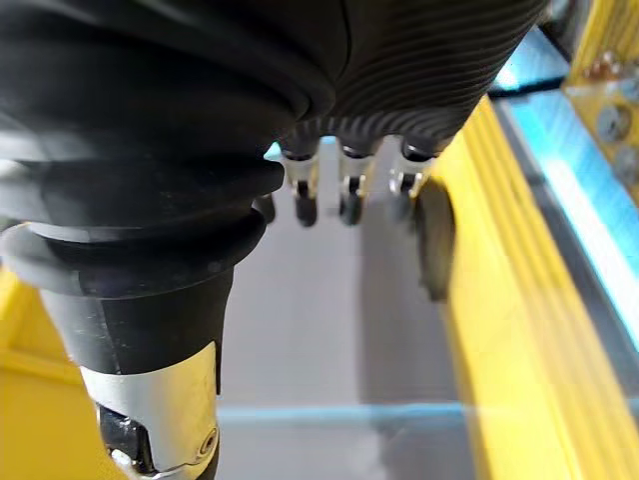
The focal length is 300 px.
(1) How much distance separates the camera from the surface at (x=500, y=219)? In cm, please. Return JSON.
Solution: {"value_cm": 33.5}
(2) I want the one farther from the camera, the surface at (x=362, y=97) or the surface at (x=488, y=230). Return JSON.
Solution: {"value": "surface at (x=488, y=230)"}
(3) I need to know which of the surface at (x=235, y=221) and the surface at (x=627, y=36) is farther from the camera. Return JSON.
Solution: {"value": "surface at (x=627, y=36)"}
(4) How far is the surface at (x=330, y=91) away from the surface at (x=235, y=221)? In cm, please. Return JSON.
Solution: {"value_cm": 3.5}
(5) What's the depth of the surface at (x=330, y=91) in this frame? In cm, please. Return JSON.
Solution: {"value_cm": 6.3}
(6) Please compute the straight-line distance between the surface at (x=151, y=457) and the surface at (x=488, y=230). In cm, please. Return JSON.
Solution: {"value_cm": 34.8}
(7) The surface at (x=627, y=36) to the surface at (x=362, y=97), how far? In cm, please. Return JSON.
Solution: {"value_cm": 96.6}
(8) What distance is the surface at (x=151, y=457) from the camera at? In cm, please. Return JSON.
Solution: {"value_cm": 7.7}
